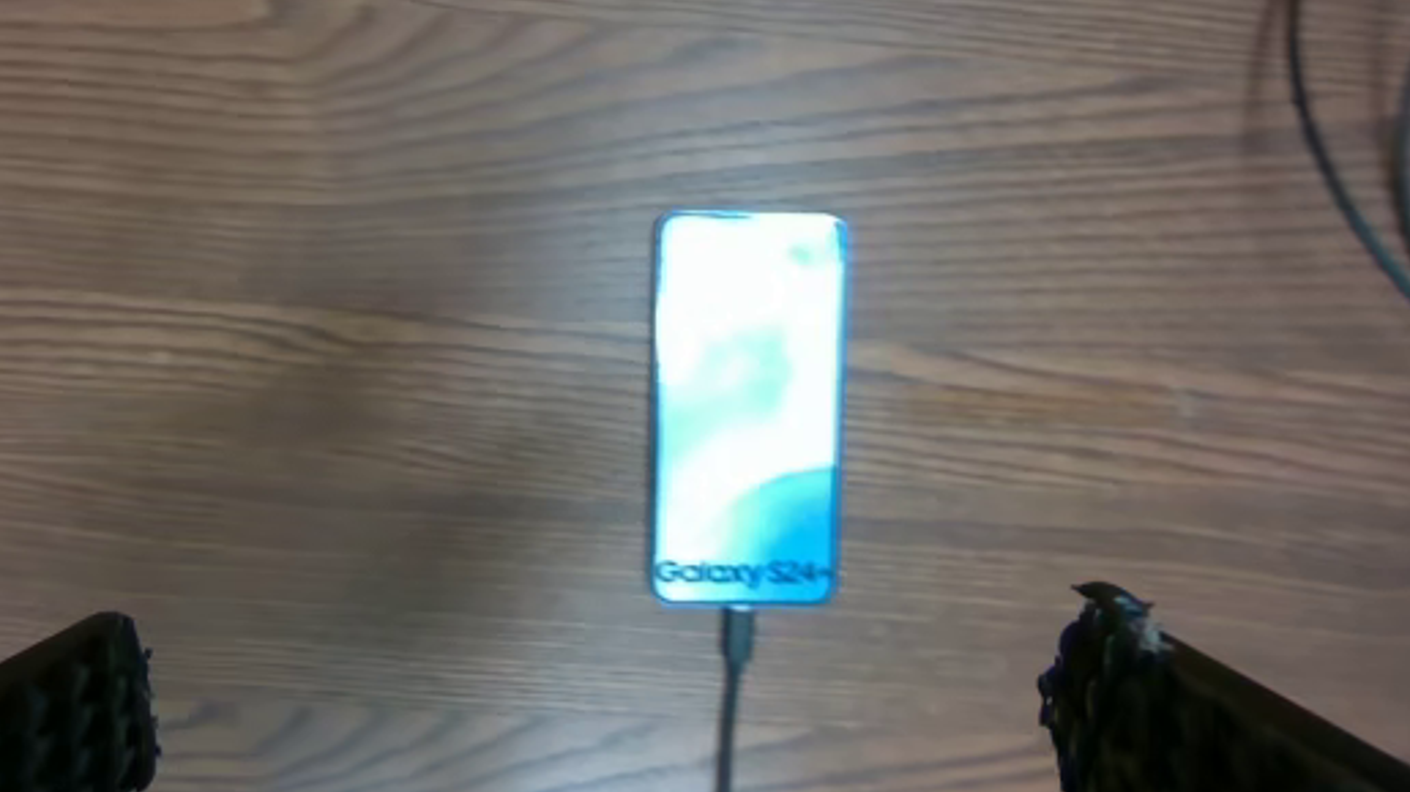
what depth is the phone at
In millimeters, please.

Around 354 mm

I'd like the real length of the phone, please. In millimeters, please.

Around 157 mm

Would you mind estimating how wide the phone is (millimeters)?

Around 75 mm

